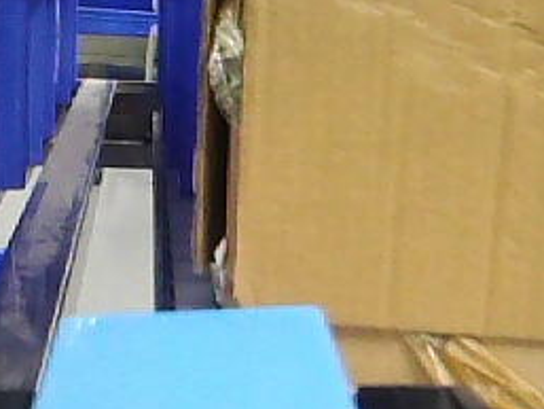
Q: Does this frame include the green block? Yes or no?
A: no
Q: Can you tell how far the spot at x=53, y=155 is from the camera in cm? A rough figure will do.
A: approximately 78 centimeters
Q: Tell me how far into the scene the light blue block near x=189, y=407 sits, measured from the camera. Measure in cm. A rough figure will do.
A: approximately 9 centimeters
Q: Depth of the spot at x=98, y=369 from the viewer in cm? A rough figure will do.
A: approximately 10 centimeters
